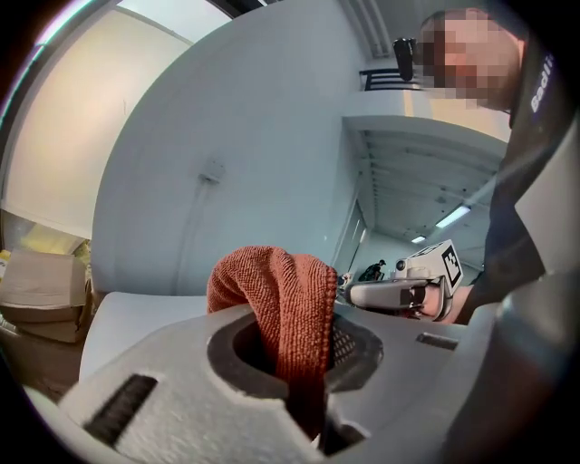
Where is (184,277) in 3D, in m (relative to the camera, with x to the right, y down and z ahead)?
(-0.466, 0.203, 0.497)

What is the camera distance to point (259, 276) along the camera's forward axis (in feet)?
0.270

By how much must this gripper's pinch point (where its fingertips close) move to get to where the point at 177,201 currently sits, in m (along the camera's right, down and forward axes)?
(-0.420, -0.163, 0.299)

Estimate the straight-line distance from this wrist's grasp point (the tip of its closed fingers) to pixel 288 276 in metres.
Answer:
0.040

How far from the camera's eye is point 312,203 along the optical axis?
112.7cm

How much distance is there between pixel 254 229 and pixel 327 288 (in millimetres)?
700

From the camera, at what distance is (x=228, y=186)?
0.554 metres

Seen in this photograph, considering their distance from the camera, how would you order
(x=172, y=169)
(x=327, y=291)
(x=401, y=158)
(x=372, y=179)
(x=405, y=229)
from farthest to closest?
(x=405, y=229) → (x=372, y=179) → (x=401, y=158) → (x=172, y=169) → (x=327, y=291)

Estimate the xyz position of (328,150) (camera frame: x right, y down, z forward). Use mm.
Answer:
(338, -721, 1093)

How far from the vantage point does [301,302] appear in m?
0.071

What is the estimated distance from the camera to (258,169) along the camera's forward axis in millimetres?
643

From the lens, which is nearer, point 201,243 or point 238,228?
point 201,243

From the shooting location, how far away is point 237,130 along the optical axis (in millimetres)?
489

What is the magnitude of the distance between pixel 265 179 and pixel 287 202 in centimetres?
24.3

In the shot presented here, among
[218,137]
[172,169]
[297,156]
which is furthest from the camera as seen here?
[297,156]

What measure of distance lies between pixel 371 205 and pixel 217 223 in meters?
3.739

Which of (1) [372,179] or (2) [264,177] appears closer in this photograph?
(2) [264,177]

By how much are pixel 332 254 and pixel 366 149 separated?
1.613 meters

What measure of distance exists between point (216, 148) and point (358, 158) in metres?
1.947

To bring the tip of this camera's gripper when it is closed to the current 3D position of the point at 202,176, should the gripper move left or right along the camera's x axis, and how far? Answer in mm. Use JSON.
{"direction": "left", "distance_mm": 347}

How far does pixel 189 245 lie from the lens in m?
0.489

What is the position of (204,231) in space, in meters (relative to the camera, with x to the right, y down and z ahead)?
(-0.366, 0.000, 0.526)

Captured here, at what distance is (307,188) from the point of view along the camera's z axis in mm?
1016

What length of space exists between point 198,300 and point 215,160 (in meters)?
0.554

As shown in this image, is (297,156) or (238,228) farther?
(297,156)

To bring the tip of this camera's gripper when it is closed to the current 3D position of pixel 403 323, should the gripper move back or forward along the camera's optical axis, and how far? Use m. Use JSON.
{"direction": "back", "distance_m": 0.057}

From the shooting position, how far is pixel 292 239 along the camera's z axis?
3.451 feet
